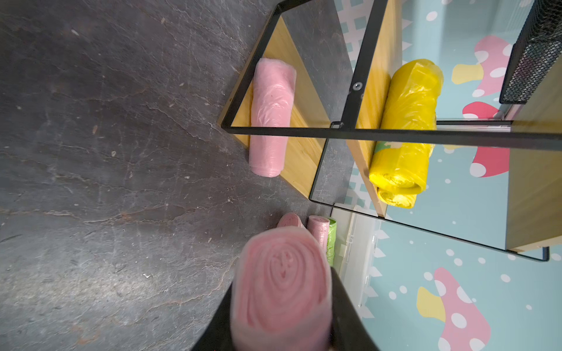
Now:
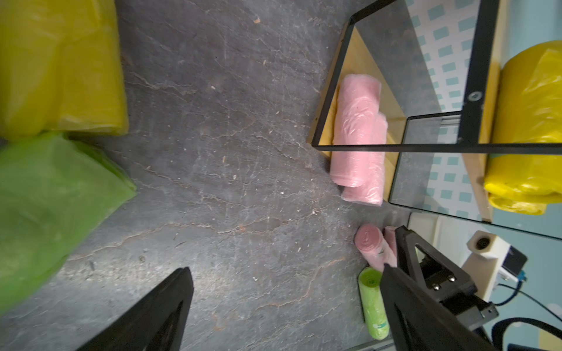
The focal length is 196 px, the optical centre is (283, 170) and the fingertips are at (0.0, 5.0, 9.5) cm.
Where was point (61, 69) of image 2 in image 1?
out of view
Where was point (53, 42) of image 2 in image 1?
out of view
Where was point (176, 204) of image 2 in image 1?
[2, 183]
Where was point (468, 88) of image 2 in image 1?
[354, 79]
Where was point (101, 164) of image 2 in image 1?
out of view
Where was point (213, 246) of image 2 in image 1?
[75, 239]
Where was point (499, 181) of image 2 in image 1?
[378, 173]
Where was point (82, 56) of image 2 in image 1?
out of view
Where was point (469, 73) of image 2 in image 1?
[356, 67]
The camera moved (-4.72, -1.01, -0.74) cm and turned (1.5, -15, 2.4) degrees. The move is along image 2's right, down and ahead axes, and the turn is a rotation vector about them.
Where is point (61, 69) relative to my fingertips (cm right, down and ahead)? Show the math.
Match in image 1: out of view, so can't triangulate
Depth by eye: about 9.8 cm
Right of the camera: about -11.2 cm
Down from the camera: about -4.7 cm
From the fingertips = (right, down, depth) - fingertips = (-11.2, -4.7, 9.8) - (0.0, 5.0, 9.5) = (-11.2, -9.7, 0.3) cm
Between the fingers? no
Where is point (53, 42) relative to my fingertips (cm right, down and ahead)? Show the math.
Match in image 1: out of view, so can't triangulate
Depth by eye: about 9.6 cm
Right of the camera: about -11.3 cm
Down from the camera: about -5.9 cm
From the fingertips = (right, down, depth) - fingertips = (-11.3, -5.9, 9.6) - (0.0, 5.0, 9.5) = (-11.3, -10.9, 0.1) cm
Between the fingers? no
